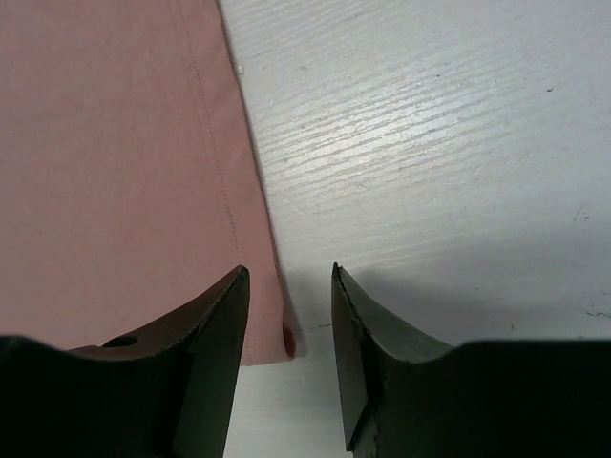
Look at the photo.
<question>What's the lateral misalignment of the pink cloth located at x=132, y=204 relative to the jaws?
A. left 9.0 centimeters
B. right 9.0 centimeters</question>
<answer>A. left 9.0 centimeters</answer>
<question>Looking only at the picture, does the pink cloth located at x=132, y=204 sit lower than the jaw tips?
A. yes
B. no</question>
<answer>B. no</answer>
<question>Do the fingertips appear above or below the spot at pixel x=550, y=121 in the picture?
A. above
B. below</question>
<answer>B. below</answer>
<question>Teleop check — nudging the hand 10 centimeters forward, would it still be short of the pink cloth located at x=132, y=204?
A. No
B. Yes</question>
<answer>A. No</answer>
